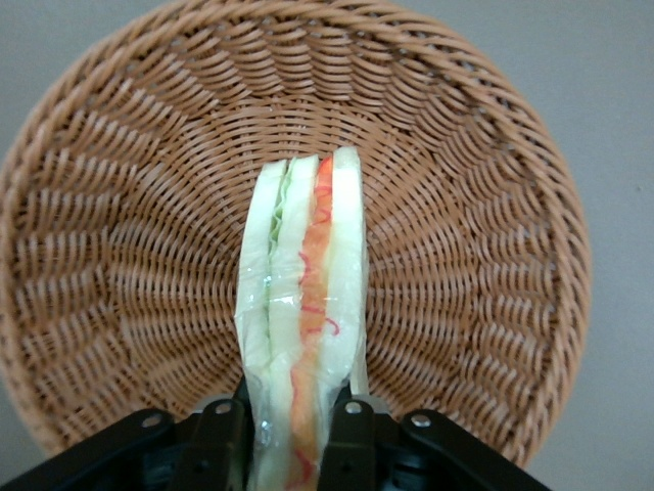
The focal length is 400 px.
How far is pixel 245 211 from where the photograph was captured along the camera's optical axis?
22.5cm

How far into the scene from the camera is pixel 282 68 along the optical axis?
19.9 centimetres

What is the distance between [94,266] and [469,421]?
23.1 cm

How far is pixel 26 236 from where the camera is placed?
19.4cm

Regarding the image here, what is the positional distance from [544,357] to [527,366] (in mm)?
11

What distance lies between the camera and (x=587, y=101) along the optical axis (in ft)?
0.76

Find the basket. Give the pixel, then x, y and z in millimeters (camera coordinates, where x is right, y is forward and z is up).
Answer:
(481, 256), at (87, 226, -3)

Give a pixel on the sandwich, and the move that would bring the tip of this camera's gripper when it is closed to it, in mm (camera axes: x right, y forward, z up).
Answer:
(307, 327), offset (4, -26, 26)

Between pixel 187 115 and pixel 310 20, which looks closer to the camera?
pixel 310 20

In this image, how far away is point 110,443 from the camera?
10.1 cm

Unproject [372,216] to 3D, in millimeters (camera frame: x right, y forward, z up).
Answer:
(24, 223, 19)

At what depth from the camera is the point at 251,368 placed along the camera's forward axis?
0.13 metres

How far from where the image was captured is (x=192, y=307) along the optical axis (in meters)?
0.23

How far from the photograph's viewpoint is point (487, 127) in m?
0.18

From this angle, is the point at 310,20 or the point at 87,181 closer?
the point at 310,20

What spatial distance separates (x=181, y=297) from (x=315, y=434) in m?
0.14

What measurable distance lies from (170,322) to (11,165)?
0.11 m

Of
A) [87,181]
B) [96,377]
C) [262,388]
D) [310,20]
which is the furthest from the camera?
[96,377]

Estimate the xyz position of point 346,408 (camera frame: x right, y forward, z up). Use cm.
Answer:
(0.5, 11.7, -4.7)
